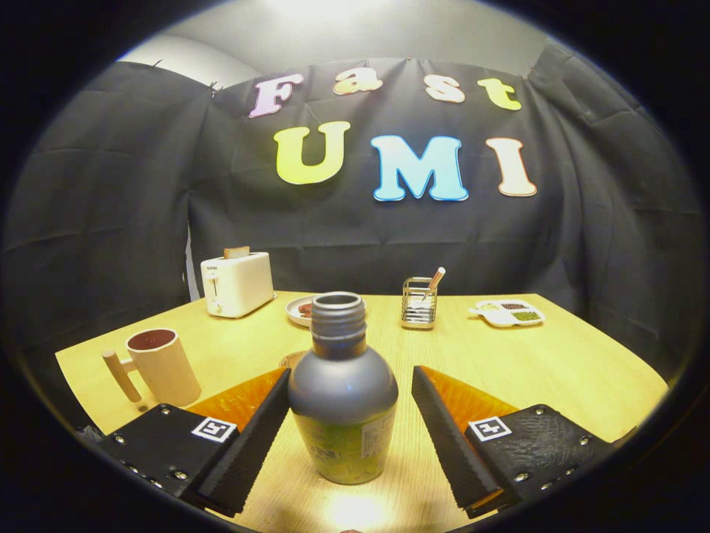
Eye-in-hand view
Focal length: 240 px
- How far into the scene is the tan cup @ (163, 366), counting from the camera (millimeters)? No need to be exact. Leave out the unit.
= 204
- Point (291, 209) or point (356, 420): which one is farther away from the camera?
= point (291, 209)
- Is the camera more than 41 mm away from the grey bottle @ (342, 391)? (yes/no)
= Yes.
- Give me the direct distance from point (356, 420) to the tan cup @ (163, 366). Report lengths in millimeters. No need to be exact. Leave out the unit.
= 269
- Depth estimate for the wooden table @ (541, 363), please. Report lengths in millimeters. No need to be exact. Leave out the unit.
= 270
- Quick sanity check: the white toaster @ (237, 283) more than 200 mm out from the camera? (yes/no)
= Yes.
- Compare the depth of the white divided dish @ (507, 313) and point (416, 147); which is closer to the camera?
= white divided dish @ (507, 313)
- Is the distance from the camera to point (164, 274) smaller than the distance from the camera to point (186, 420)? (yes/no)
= No.
